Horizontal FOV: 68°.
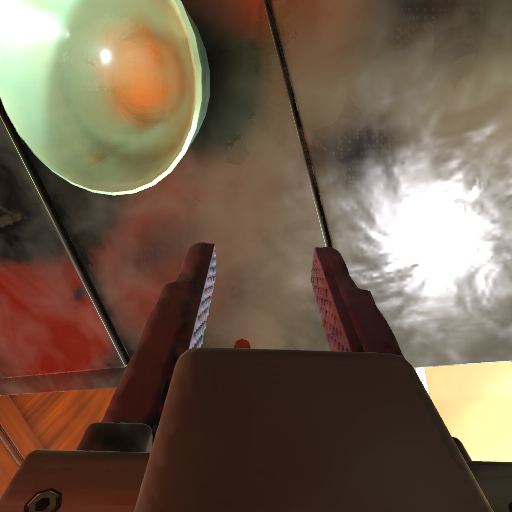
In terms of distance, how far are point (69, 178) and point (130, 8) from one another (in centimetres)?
10.1

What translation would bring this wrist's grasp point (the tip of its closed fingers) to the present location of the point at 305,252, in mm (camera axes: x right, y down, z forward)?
(30, -5, 90)

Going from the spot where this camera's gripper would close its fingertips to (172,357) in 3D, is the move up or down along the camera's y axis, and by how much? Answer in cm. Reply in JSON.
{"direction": "down", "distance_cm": 2.3}

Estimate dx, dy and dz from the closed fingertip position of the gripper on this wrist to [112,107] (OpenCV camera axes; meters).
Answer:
(-0.097, -0.099, 0.075)

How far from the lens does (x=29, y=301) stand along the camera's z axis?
33.6 cm

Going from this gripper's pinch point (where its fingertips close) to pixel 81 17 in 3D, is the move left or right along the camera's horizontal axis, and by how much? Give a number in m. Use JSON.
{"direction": "left", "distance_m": 0.103}

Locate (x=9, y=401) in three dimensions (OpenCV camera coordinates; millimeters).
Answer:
(-596, 352, 911)

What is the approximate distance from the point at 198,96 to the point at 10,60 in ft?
0.371

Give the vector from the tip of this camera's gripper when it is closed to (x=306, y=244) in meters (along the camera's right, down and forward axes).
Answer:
(0.031, -0.011, 0.087)

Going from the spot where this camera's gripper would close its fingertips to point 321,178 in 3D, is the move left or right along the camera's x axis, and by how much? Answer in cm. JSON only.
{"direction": "right", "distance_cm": 3.7}

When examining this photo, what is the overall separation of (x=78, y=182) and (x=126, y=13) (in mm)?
100

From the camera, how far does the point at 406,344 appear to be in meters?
0.266

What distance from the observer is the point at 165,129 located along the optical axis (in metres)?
0.238

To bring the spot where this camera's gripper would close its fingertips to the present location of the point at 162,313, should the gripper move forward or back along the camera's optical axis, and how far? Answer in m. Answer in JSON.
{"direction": "back", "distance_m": 0.056}

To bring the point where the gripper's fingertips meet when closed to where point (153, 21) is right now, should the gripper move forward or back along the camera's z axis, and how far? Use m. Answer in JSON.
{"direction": "forward", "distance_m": 0.046}

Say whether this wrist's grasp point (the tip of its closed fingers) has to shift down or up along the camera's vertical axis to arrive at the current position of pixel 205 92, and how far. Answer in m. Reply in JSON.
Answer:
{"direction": "up", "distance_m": 0.086}

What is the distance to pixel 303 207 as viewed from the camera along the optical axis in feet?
0.806

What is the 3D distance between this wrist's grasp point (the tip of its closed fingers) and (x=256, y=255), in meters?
0.100

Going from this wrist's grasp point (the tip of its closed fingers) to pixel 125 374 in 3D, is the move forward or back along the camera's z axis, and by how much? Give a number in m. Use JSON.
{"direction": "back", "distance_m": 0.080}

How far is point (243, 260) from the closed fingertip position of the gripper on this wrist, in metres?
0.106
